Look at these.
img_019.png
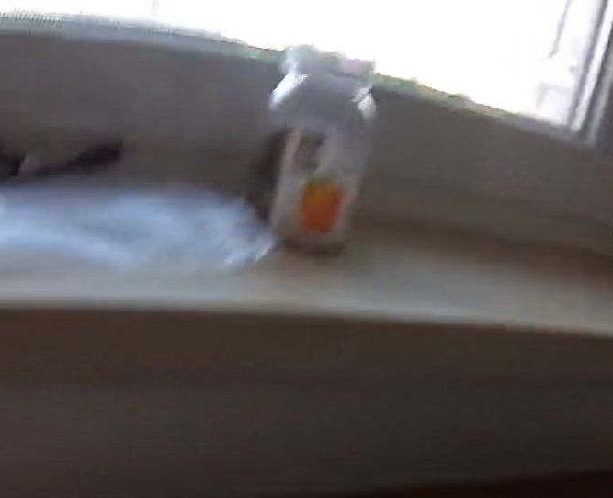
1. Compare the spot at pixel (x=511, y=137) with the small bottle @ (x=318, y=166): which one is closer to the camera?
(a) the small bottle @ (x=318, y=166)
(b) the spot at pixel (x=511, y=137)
(a) the small bottle @ (x=318, y=166)
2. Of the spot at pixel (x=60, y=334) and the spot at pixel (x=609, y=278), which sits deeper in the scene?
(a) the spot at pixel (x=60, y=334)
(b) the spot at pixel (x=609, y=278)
(b) the spot at pixel (x=609, y=278)
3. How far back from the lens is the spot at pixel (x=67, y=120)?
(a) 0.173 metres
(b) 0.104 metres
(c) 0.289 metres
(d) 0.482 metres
(c) 0.289 metres
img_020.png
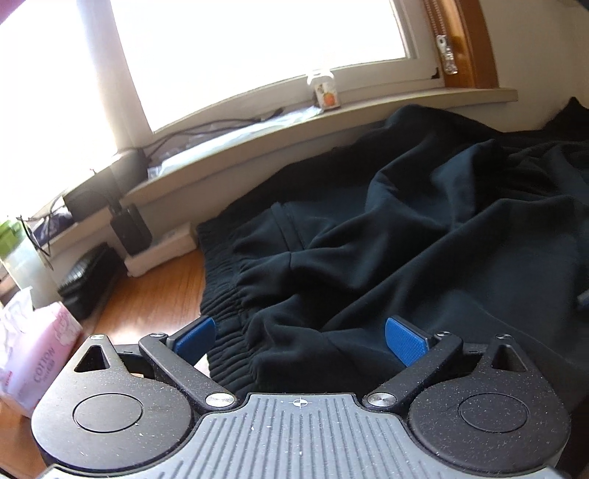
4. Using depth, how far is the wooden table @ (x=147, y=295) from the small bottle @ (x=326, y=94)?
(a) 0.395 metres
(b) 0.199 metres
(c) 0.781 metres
(a) 0.395 metres
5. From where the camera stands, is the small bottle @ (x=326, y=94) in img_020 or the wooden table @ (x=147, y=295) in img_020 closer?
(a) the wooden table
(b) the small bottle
(a) the wooden table
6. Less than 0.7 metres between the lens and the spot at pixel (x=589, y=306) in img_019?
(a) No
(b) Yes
(b) Yes
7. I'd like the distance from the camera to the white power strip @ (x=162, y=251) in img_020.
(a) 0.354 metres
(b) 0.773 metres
(a) 0.354 metres
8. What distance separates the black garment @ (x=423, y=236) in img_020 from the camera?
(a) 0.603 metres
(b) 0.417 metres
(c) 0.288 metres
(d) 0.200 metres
(d) 0.200 metres
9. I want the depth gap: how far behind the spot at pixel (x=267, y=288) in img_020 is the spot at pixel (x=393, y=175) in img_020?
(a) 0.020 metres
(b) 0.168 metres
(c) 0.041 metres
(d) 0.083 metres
(d) 0.083 metres
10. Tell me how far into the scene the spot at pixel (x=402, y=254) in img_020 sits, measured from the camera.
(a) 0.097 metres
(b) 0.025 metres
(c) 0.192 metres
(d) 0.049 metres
(c) 0.192 metres
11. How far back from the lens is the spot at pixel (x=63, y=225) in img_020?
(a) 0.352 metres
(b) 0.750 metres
(a) 0.352 metres
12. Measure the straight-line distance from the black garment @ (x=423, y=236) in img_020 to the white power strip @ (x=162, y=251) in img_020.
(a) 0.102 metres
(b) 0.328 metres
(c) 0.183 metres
(b) 0.328 metres
